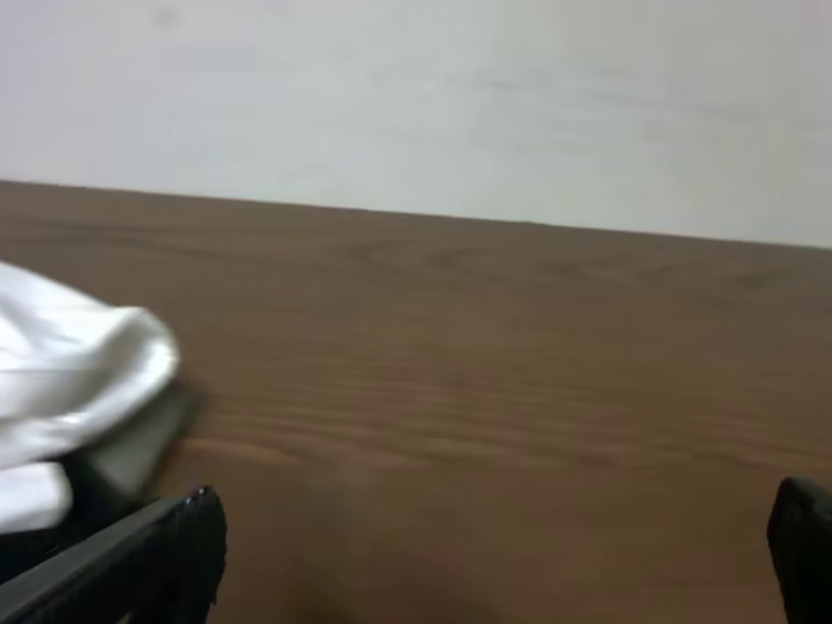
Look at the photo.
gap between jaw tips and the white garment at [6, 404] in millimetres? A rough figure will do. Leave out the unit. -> 194
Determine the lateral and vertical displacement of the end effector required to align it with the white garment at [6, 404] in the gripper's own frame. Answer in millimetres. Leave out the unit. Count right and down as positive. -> (-166, 44)
